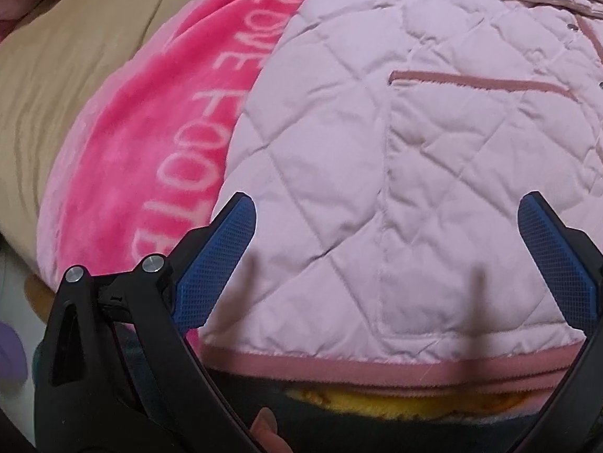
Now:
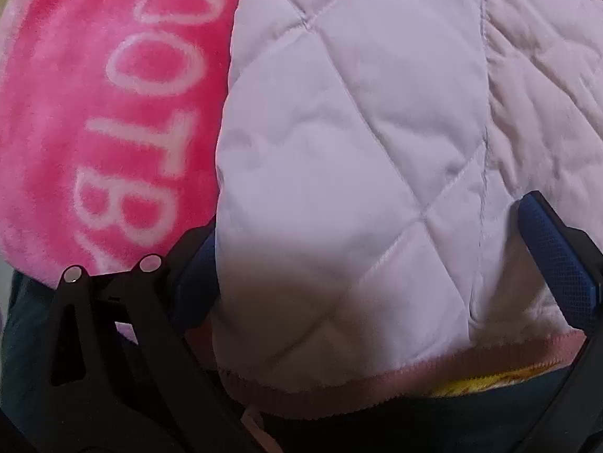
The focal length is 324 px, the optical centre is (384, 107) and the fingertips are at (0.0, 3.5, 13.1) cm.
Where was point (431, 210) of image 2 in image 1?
[333, 251]
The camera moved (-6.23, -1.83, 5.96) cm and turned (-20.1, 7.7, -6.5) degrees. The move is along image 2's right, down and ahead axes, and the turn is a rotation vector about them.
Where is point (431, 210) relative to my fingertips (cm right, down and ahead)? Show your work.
In image 1: (333, 251)
Lens distortion: large, but it mostly cancels out here
Corrected for the turn = (333, 251) rotated by (20.1, -7.7, 6.5) degrees = (284, 123)
Disparity in x = 284 - 431 = -147 px
Pixels from centre = 284 - 384 = -100 px
Depth = (focal length * move right - pixels from centre * move ahead) / disparity = (324 * (-6.23) - (-100) * 5.96) / (-147) = (-2018.52 - (-596)) / (-147) = -1422.52 / (-147) = 9.7 cm
Right of the camera = (x - centre x) * depth / focal length = (431 - 384) * 9.7 / 324 = 1.4 cm
Down from the camera = (y - centre y) * depth / focal length = (210 - 107) * 9.7 / 324 = 3.1 cm
Offset = (right, down, depth) - fingertips = (1.4, 3.1, 9.7) - (0.0, 3.5, 13.1) = (1.4, -0.4, -3.4) cm
Between the fingers? maybe
